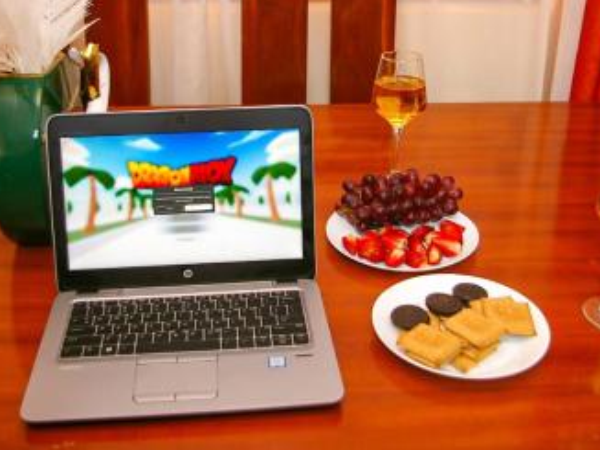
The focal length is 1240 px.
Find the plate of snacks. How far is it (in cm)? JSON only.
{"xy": [461, 326], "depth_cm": 130.4}
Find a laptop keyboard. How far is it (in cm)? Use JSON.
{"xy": [184, 324], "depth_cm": 133.7}
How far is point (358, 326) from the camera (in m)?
1.358
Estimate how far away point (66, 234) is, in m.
1.385
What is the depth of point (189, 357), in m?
1.289
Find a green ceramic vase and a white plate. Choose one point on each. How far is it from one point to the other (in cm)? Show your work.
Green ceramic vase: at (22, 149), depth ≈ 148.0 cm
White plate: at (490, 366), depth ≈ 127.5 cm
Offset in the image plane ≈ 57.1 cm
Depth offset = 148.0 − 127.5 = 20.5 cm
Distance = √(offset in the image plane² + depth offset²) = √(57.1² + 20.5²) = 60.7 cm
